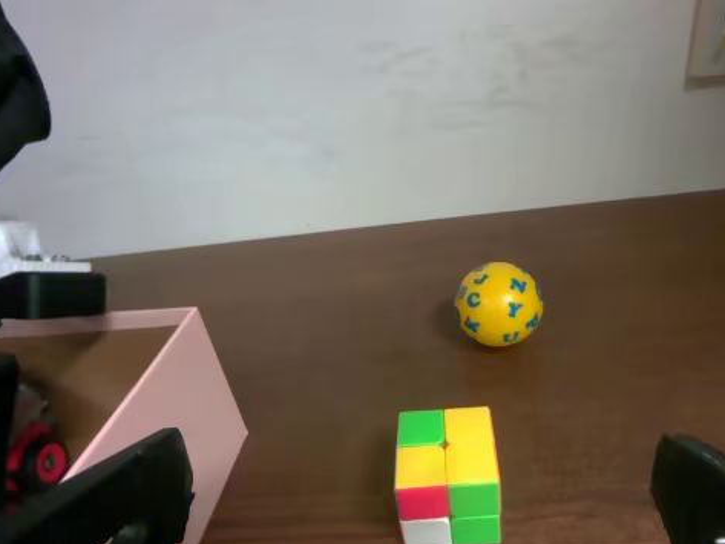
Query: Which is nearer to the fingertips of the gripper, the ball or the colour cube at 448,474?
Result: colour cube
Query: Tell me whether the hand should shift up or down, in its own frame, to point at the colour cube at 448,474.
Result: down
